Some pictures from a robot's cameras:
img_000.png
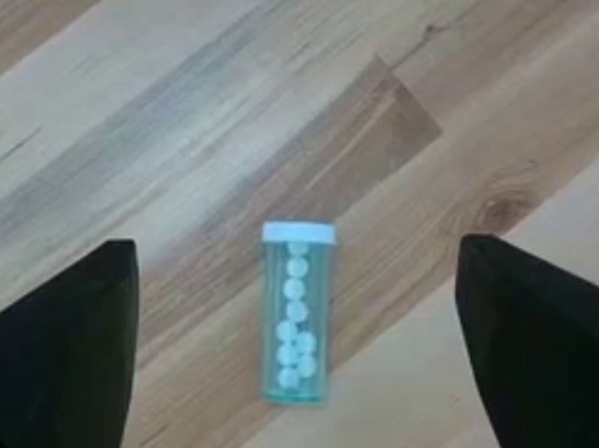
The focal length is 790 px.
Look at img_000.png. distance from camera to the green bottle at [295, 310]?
Looks like 0.284 meters.

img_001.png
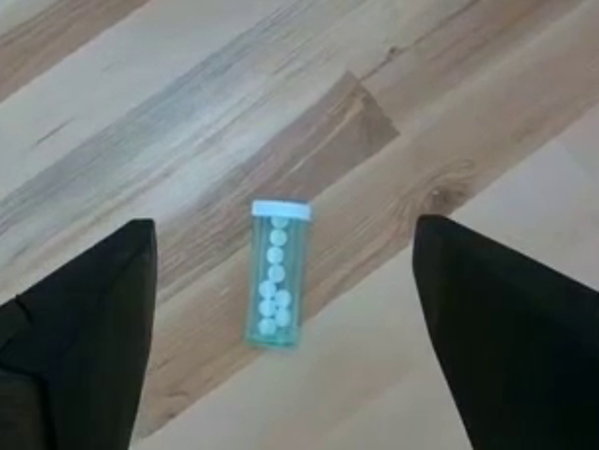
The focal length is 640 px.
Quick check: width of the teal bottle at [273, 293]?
It's about 0.026 meters across.

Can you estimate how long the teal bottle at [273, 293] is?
It's about 0.066 meters long.

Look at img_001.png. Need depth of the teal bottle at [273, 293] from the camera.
Somewhere near 0.285 meters.

